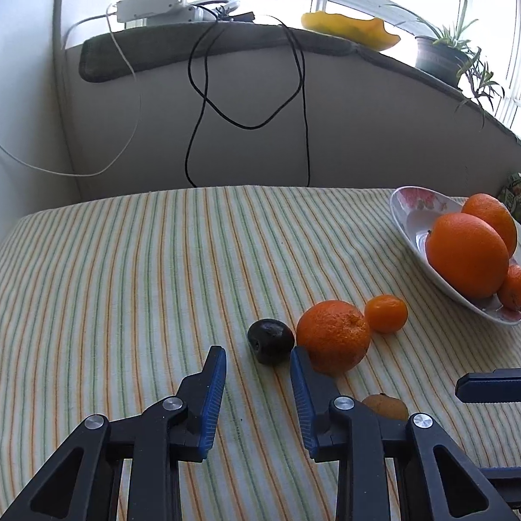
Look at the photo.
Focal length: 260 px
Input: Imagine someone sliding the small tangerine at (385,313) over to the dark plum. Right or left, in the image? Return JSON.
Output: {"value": "left"}
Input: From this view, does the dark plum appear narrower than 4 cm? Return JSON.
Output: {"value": true}
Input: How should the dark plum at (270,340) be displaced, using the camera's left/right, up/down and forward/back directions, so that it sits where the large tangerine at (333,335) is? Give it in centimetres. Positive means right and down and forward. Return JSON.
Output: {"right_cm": 2.9, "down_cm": -0.4, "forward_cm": -1.0}
